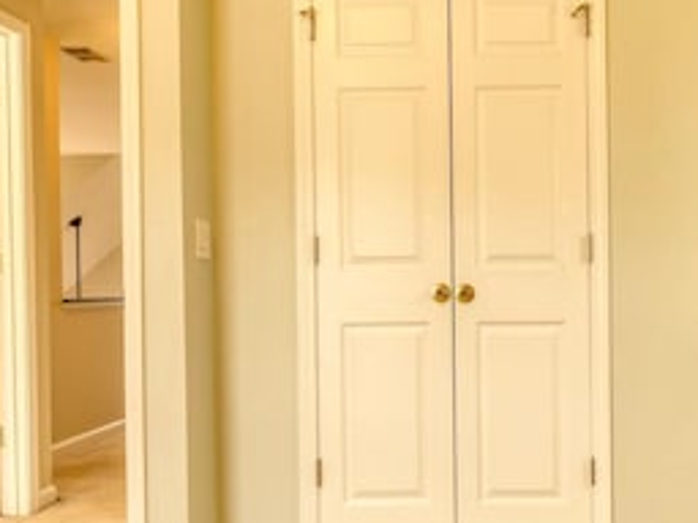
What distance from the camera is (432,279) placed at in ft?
9.32

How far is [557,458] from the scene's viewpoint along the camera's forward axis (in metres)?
2.75

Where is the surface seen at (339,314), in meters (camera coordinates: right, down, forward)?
(-0.02, 0.18, 2.88)

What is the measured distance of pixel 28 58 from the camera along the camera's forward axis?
4.02m

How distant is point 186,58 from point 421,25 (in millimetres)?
771

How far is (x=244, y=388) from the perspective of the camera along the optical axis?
9.53 feet

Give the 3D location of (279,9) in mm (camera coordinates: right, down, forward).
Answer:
(-215, -847, 2932)

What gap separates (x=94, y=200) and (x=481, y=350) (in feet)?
19.3

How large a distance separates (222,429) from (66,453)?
279 cm

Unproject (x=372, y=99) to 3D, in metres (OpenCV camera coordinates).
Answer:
(0.09, -0.55, 2.88)

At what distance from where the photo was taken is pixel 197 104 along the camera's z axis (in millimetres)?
2813

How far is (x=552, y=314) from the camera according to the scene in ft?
9.07

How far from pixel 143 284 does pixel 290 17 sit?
3.37ft

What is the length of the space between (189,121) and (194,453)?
104 cm

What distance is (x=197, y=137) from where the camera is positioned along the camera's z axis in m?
2.80

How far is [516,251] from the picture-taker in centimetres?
279

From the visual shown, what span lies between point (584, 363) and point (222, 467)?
4.19 ft

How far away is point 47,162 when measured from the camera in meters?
4.47
